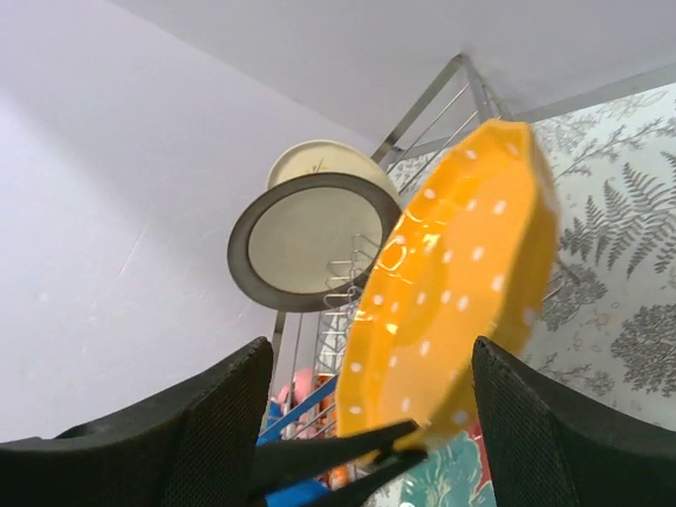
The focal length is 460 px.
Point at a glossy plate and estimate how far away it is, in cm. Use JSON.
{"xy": [462, 268], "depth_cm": 23.6}
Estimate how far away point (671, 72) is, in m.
0.37
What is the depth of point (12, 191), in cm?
62.1
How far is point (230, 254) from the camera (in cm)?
53.4
